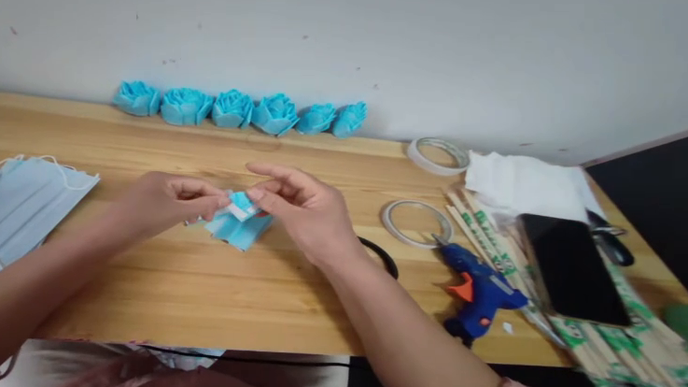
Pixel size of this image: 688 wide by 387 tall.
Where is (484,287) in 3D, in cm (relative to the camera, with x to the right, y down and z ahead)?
(14.0, 13.5, 38.7)

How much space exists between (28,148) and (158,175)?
0.723 ft

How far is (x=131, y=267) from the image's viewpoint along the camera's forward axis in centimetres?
23.1

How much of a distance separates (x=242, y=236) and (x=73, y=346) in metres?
0.335

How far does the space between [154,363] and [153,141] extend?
43.0cm

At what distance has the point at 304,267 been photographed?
1.053 feet

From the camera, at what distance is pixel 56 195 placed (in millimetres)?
225

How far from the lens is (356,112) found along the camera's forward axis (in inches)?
18.40

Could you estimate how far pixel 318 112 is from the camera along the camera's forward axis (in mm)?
452

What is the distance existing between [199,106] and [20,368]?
0.516 m

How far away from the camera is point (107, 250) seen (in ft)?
0.540

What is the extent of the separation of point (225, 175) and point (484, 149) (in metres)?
0.444

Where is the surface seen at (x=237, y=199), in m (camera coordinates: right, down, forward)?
(-0.090, 0.005, 0.256)

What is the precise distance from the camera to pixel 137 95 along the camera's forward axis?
1.080ft

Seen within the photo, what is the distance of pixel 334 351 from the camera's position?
27.9 cm

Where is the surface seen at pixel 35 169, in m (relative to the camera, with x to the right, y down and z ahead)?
(-0.324, -0.044, 0.230)

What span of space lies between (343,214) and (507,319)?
0.266 m

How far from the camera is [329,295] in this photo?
0.311 meters
